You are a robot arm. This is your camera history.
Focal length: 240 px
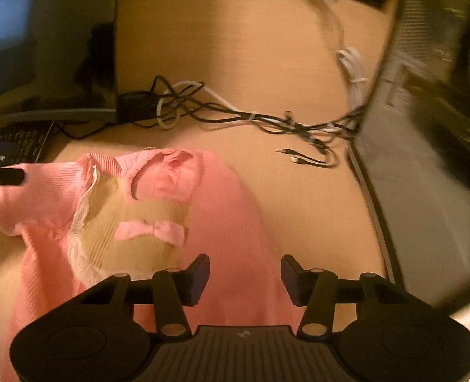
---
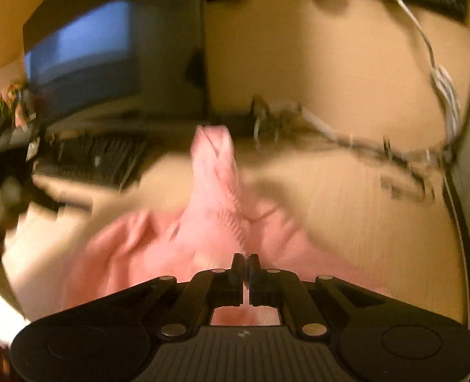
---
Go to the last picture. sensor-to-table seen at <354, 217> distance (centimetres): 30
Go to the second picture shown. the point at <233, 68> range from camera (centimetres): 45
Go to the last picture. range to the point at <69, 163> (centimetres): 49
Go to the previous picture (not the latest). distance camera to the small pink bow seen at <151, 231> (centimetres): 22
